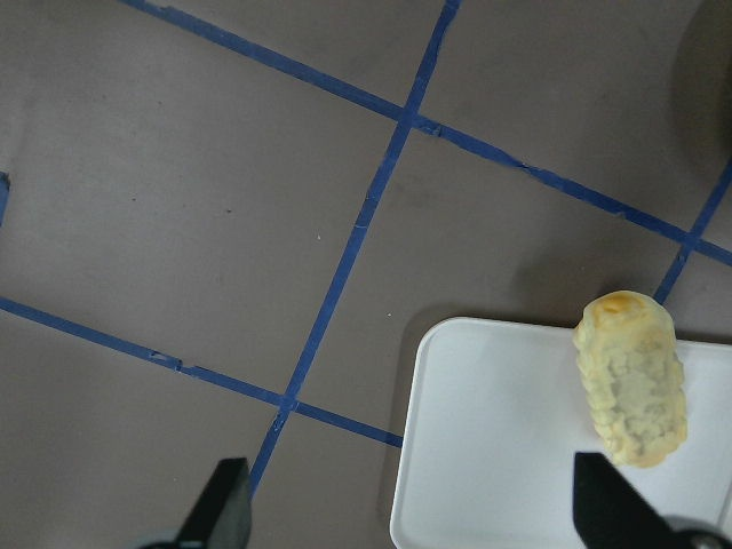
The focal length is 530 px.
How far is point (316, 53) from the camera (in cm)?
35.9
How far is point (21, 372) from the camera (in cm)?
40.6
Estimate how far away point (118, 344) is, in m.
0.404
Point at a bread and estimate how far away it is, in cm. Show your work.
Pixel: (631, 368)
Edges: (613, 293), (653, 465)
Apparent size = √((653 − 613)² + (465 − 293)²) = 177 px
Real size ≈ 13.2 cm
Depth = focal length × real size ÷ apparent size = 530 × 13.2 ÷ 177 = 39.5 cm
